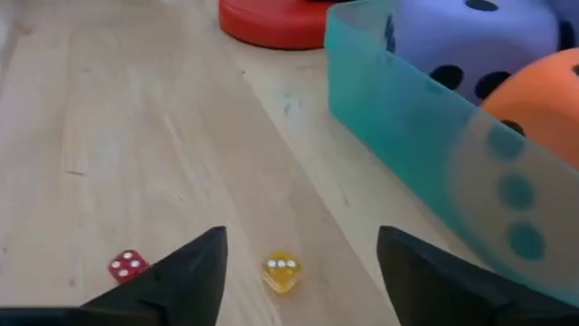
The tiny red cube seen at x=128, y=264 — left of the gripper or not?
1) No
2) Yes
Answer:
2
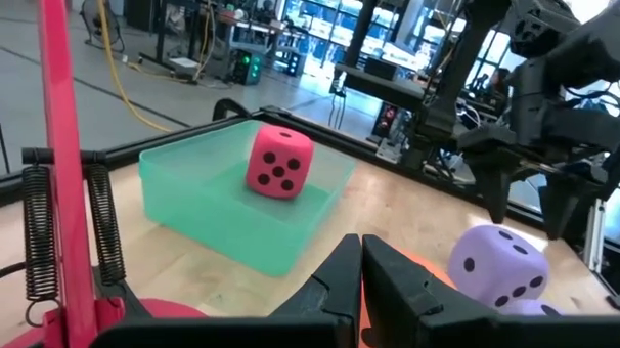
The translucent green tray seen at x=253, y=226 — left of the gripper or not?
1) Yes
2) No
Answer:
1
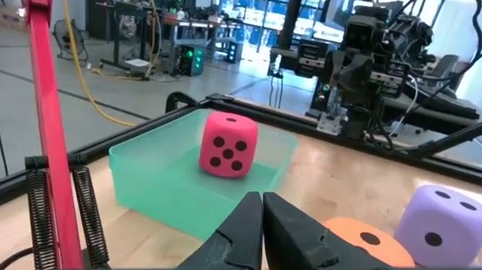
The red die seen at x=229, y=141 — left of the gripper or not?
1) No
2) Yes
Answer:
2
